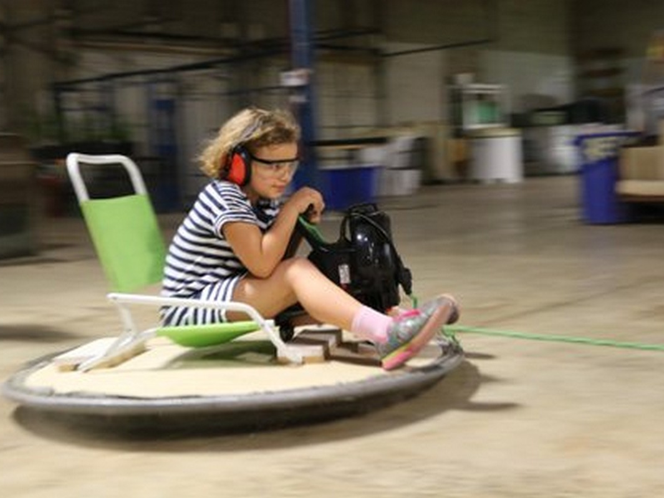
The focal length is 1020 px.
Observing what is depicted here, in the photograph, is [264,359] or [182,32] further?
[182,32]

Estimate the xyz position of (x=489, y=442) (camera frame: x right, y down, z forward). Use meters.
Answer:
(0.36, 0.44, 2.30)

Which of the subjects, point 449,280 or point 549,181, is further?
point 549,181

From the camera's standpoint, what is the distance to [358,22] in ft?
53.0

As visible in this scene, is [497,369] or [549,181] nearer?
[497,369]

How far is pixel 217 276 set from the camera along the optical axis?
284cm

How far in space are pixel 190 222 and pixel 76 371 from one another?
0.51 meters

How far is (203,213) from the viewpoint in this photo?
9.09 feet

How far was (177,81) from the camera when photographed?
12101 millimetres

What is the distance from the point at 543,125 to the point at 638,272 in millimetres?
12867

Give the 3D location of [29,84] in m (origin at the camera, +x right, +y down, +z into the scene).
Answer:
(-3.69, -2.01, 12.38)

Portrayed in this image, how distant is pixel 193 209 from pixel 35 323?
181 centimetres

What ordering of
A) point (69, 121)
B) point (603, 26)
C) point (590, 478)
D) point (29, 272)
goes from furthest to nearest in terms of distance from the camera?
1. point (603, 26)
2. point (69, 121)
3. point (29, 272)
4. point (590, 478)

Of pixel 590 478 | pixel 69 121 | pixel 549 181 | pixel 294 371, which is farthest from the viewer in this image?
pixel 549 181

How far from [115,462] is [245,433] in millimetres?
331

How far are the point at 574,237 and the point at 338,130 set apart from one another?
883 cm

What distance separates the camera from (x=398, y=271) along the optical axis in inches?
112

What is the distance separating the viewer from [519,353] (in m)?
3.29

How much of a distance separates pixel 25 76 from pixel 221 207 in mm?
10445

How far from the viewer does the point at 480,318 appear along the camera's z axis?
3.99 m

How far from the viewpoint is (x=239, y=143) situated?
2737 mm

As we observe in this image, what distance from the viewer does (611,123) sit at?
57.7 feet

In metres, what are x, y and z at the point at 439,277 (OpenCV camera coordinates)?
(0.55, 0.14, 5.25)
